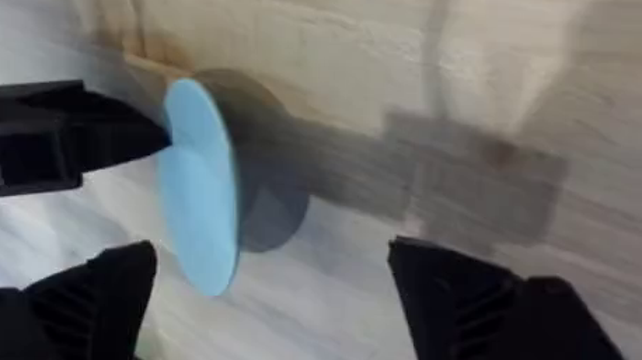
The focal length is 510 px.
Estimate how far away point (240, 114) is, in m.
0.27
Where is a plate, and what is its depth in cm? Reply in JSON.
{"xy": [199, 182], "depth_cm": 28.1}
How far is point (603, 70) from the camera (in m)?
0.17
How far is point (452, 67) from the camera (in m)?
0.20
